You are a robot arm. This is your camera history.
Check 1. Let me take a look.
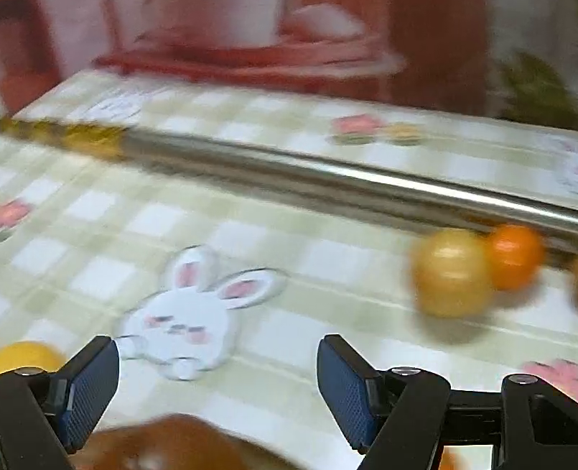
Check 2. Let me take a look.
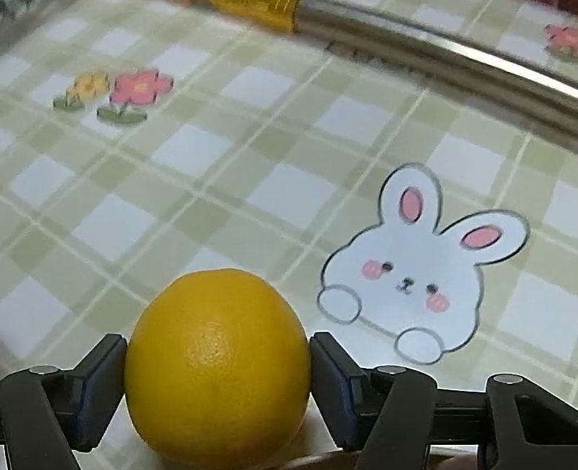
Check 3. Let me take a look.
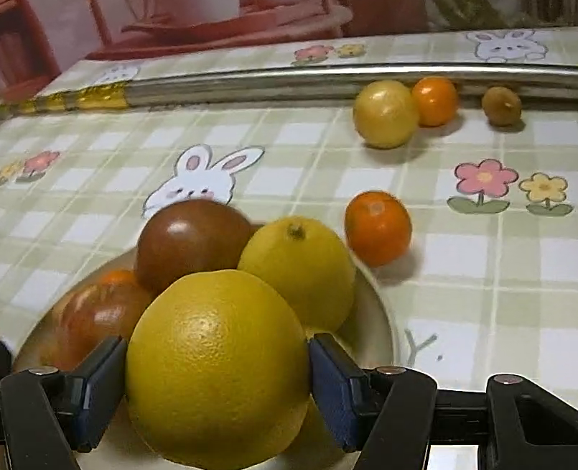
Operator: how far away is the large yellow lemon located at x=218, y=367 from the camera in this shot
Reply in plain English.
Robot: Its depth is about 11.3 centimeters.
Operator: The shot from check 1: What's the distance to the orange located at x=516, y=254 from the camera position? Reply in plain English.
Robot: Close to 26.7 centimeters.
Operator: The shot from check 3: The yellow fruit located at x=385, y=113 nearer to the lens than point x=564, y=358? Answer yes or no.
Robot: No.
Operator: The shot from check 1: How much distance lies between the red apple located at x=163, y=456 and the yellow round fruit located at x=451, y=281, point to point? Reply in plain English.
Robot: Somewhere around 15.7 centimeters.
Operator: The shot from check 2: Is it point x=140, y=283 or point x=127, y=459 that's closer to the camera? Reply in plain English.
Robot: Point x=127, y=459 is closer.
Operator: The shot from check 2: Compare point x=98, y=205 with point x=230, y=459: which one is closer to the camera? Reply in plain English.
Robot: Point x=230, y=459 is closer to the camera.
